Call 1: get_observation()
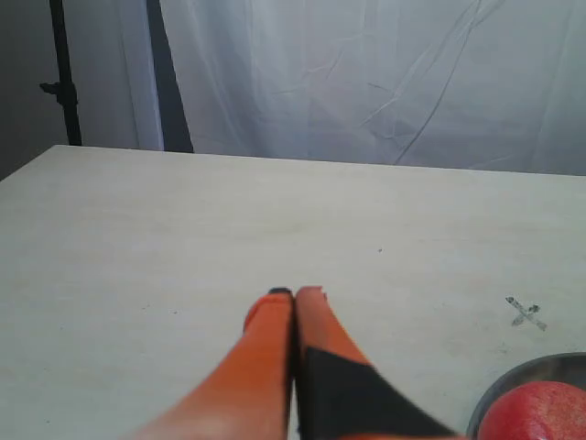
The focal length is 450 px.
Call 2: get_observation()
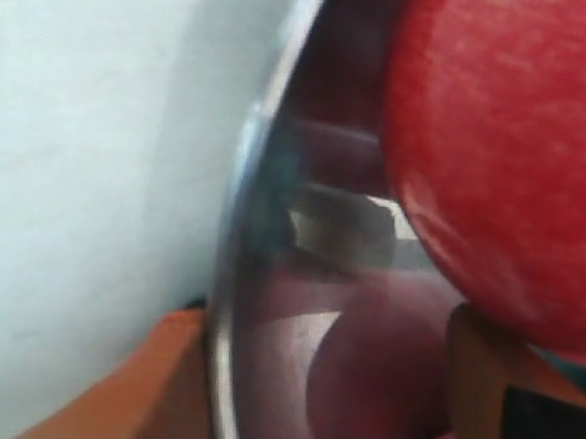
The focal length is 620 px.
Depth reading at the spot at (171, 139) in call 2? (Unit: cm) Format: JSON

{"answer_cm": 10.0}

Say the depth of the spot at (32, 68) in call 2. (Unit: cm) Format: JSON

{"answer_cm": 8.8}

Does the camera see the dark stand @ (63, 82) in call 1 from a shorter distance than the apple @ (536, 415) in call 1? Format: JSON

{"answer": false}

